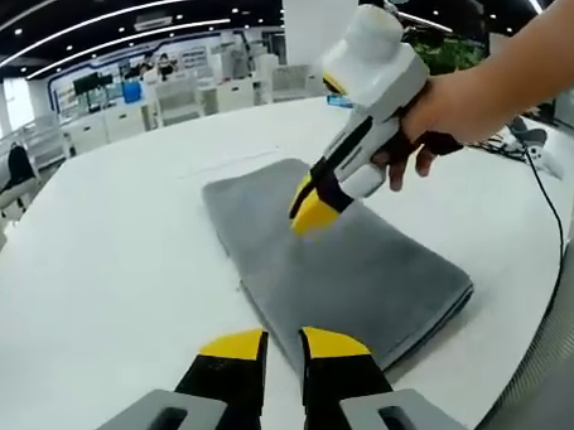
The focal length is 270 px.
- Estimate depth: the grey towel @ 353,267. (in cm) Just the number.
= 26.5
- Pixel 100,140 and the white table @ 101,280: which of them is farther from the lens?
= pixel 100,140
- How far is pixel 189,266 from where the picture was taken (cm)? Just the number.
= 28.9
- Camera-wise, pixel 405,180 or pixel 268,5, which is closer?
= pixel 405,180
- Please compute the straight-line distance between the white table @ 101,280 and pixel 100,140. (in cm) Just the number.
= 275.0
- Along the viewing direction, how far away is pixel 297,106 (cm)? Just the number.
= 107.0
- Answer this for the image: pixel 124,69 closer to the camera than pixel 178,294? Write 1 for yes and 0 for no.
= 0
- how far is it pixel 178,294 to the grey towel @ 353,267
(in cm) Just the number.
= 18.3
